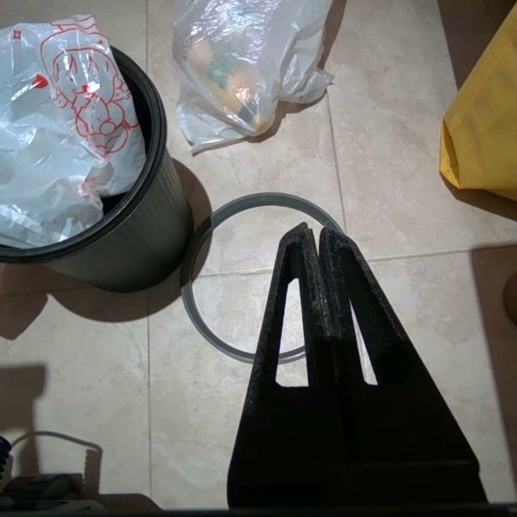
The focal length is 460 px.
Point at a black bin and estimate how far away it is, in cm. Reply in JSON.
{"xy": [123, 253], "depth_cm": 51.2}
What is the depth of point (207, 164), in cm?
72.9
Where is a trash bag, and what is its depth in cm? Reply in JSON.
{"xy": [248, 42], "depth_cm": 69.6}
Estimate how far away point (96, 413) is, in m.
0.641
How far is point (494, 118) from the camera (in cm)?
57.3
